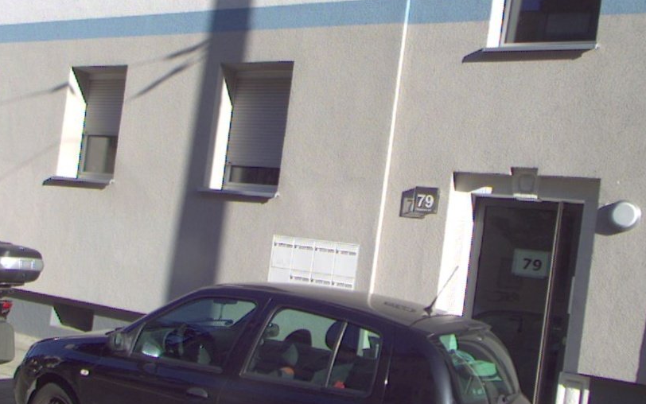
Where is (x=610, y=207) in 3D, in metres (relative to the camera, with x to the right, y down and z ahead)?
(2.56, 0.06, 7.20)

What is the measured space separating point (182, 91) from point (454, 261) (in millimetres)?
3947

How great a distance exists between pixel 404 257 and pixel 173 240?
2.98m

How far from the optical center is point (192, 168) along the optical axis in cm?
946

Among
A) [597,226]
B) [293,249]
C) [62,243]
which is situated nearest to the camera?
[597,226]

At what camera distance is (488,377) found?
4504 millimetres

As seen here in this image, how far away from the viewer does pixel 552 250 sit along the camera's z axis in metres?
9.16

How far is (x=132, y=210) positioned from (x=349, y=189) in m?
3.05

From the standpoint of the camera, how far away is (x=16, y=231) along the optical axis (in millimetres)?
10803

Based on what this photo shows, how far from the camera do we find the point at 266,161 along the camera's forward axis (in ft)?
30.8

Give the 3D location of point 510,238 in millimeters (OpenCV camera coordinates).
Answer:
(2198, 421, 9387)

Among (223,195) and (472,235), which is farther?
(223,195)

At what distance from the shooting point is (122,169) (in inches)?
393

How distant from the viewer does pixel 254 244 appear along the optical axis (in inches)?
350

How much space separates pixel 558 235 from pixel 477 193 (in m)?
1.71

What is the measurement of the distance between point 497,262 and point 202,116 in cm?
389

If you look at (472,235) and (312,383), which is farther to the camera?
(472,235)

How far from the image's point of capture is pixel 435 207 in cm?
803

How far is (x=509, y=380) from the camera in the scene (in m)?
4.76

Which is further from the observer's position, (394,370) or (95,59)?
(95,59)

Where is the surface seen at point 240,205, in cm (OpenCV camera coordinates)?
(-96, 4, 905)

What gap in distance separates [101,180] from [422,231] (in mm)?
4852

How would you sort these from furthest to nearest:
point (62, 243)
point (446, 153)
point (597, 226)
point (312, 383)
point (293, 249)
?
1. point (62, 243)
2. point (293, 249)
3. point (446, 153)
4. point (597, 226)
5. point (312, 383)
